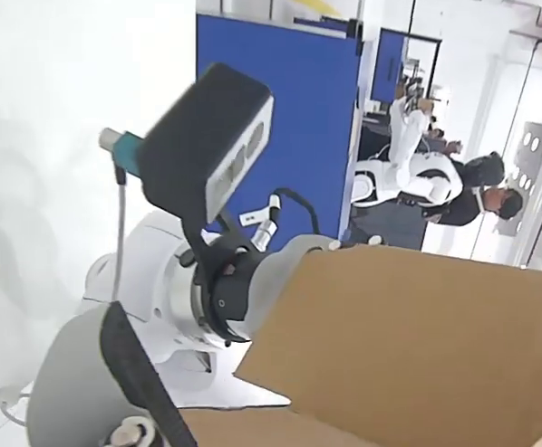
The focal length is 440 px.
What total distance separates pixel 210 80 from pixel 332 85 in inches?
35.91

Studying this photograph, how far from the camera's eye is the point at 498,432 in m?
0.114

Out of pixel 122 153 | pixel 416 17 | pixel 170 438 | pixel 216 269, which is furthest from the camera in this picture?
pixel 416 17

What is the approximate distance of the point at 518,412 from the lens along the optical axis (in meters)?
0.113

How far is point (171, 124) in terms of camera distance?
19.4 centimetres

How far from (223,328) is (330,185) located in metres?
0.922

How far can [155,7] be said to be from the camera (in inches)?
19.49

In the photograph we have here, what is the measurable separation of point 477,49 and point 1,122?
8427 mm

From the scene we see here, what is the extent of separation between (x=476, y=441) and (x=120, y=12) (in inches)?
17.88

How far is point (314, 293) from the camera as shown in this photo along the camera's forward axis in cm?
19.1

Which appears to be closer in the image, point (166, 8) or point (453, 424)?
point (453, 424)

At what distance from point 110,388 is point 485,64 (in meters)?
8.627

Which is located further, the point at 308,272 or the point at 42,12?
the point at 42,12

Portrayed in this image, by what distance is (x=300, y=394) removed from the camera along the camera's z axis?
164 millimetres

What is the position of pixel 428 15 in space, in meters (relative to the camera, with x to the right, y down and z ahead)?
(2.556, -3.411, 7.442)

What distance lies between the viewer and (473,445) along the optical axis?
11.5 cm

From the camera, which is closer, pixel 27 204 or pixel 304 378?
pixel 304 378

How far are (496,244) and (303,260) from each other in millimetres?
8191

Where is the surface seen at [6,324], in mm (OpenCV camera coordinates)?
(-197, 76, 357)

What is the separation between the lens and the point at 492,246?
7333 mm

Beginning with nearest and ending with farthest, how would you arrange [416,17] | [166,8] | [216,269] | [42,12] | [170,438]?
[170,438] < [216,269] < [42,12] < [166,8] < [416,17]

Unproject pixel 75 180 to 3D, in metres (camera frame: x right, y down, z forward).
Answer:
(-0.161, -0.033, 0.417)

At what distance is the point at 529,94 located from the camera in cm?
735.1
